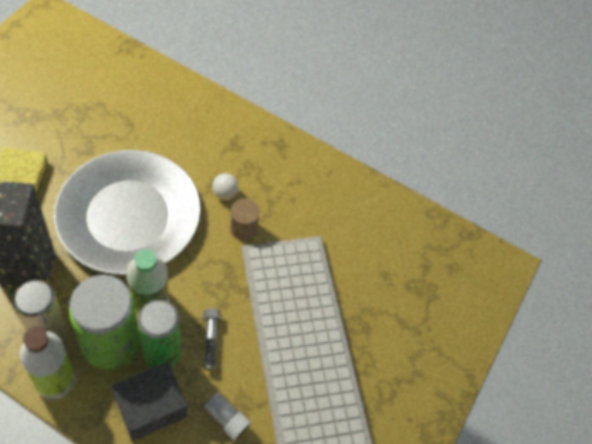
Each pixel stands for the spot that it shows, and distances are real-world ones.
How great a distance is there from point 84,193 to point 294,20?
5.493 feet

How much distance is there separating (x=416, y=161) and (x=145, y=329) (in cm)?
161.3

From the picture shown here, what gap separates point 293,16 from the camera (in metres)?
2.738

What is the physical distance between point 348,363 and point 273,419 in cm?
13.8

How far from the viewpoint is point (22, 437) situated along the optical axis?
191.1 cm

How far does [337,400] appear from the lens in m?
1.107

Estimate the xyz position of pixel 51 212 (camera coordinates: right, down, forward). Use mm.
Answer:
(-395, -17, 1225)

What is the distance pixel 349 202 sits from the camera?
129.7 centimetres

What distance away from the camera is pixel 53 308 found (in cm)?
101.9

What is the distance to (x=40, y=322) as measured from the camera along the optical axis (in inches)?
40.14

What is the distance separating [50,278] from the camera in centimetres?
116.8

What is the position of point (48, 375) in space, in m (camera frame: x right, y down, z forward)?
(-0.321, 0.198, 0.998)

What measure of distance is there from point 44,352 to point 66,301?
0.630 feet

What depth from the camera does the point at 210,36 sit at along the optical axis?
2.647m

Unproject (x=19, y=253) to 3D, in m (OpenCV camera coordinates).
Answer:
(-0.383, 0.043, 1.050)

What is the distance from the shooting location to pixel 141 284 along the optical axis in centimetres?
107.0

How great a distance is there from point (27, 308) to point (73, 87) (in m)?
0.506

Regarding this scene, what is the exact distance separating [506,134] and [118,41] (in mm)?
1544
